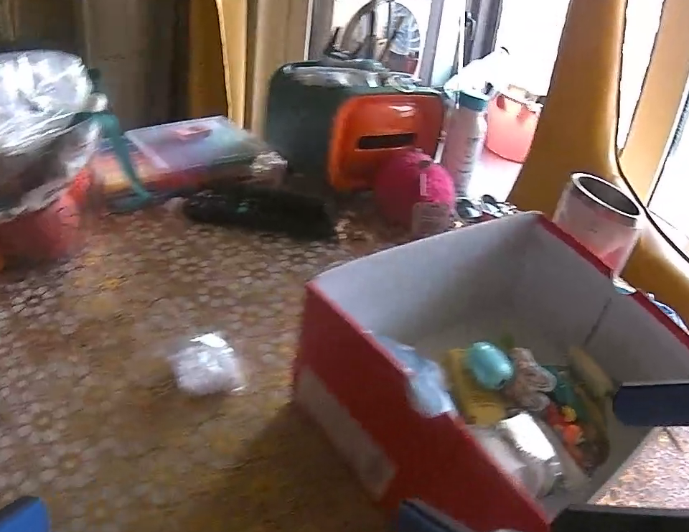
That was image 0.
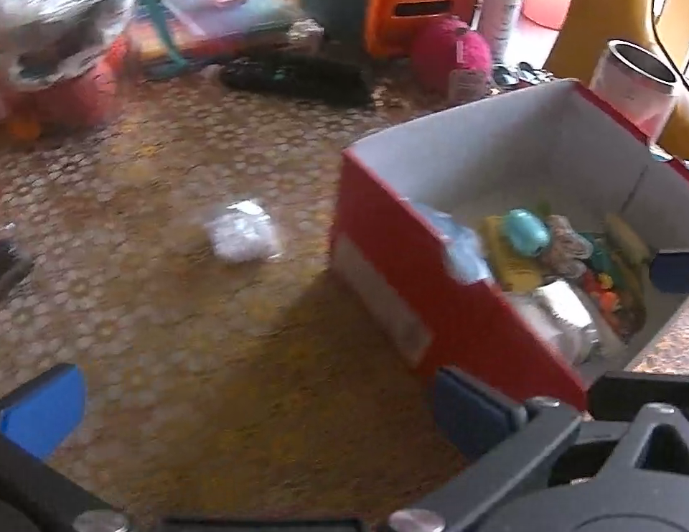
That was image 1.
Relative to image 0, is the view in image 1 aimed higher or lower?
Lower

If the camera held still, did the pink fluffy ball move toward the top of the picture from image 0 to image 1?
Yes

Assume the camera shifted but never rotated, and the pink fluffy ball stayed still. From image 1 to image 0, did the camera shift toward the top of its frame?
Yes

